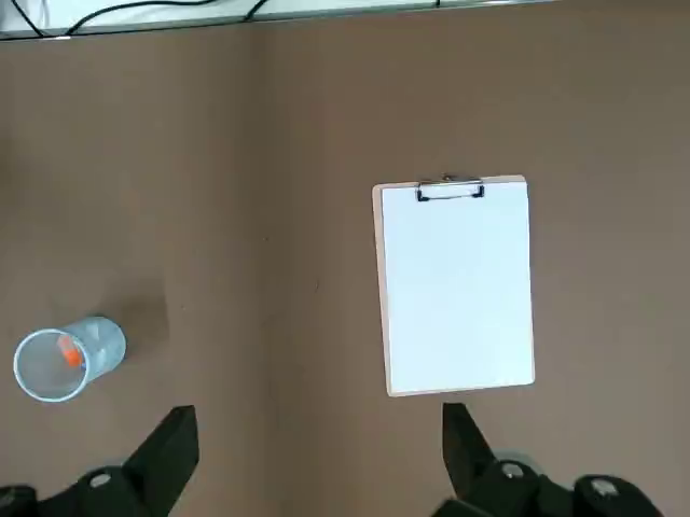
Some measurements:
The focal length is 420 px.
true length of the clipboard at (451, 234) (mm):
313
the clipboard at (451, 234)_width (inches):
8.6
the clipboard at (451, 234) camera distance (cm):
59.9
